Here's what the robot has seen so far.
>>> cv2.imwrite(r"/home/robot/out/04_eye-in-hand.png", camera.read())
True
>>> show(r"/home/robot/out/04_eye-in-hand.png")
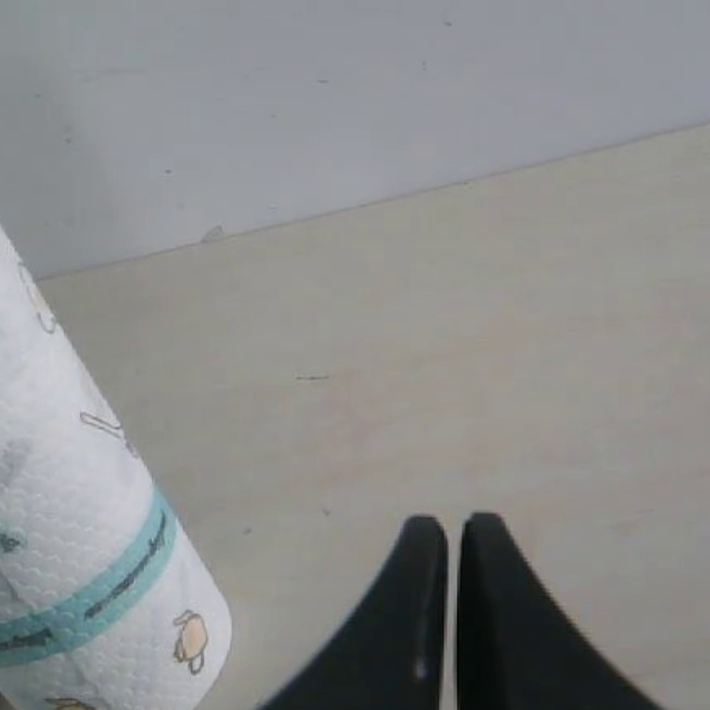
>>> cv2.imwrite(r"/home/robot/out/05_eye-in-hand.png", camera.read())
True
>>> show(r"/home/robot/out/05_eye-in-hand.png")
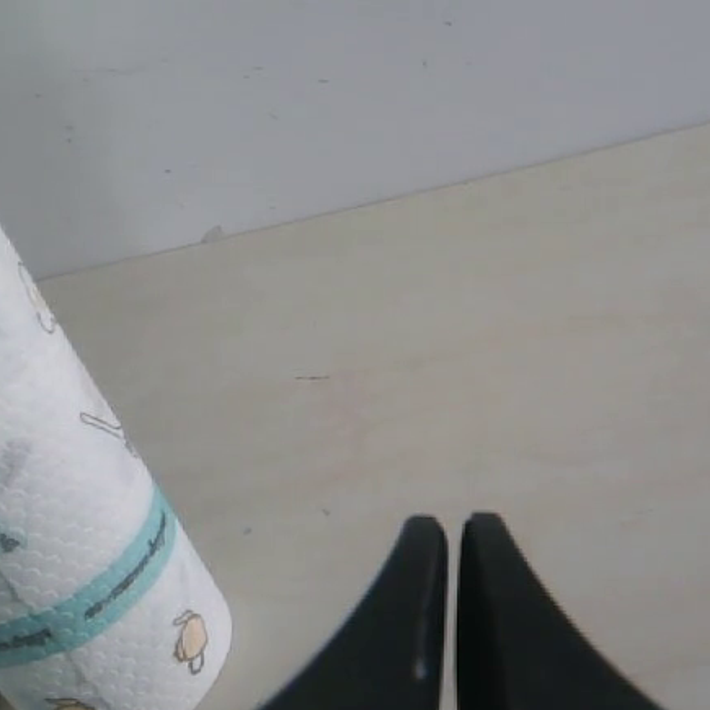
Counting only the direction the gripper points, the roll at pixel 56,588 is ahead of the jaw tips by 12.2 cm.
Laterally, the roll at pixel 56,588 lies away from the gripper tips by 13.0 cm left.
